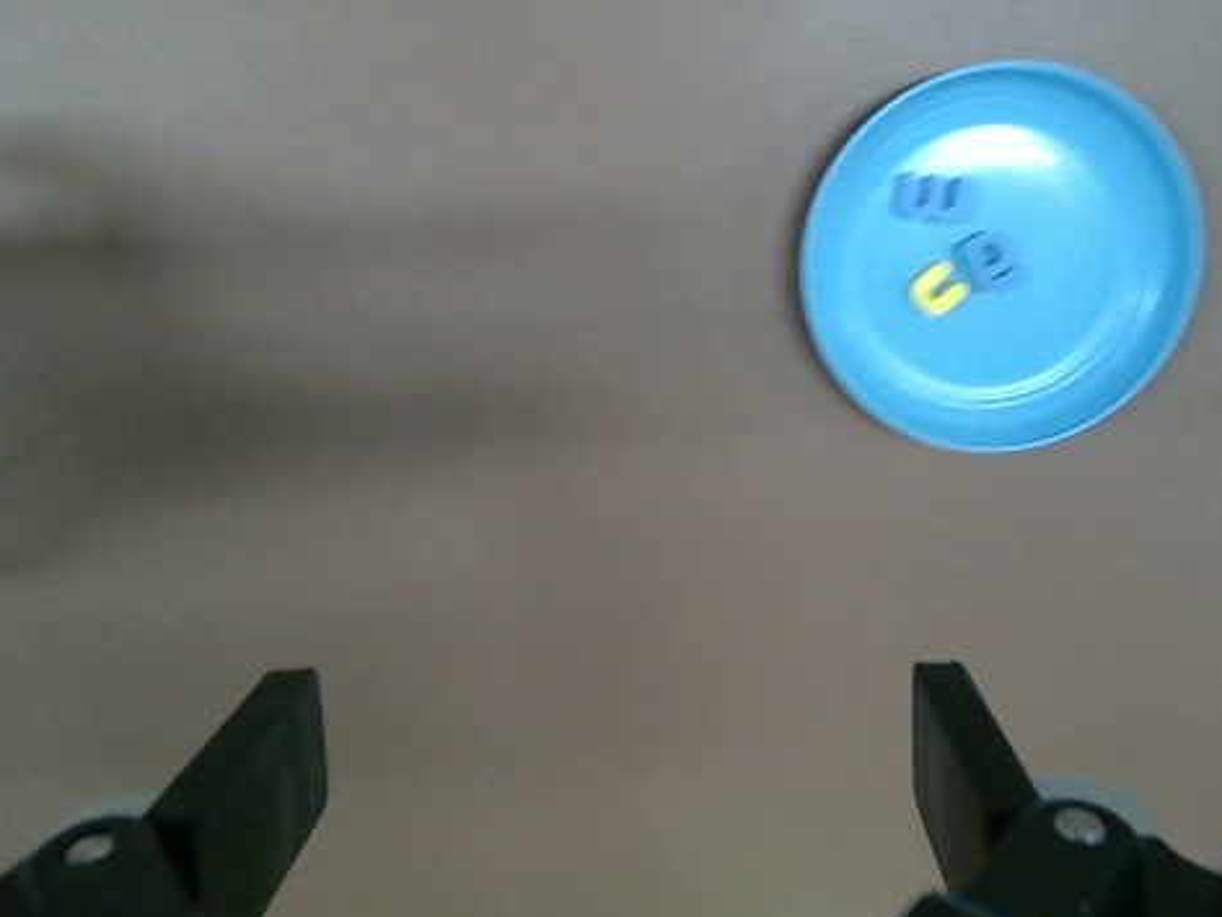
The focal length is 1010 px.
Does the blue plate at (1005, 234) fit in 20 inches of space side to side?
Options: Yes | No
-> Yes
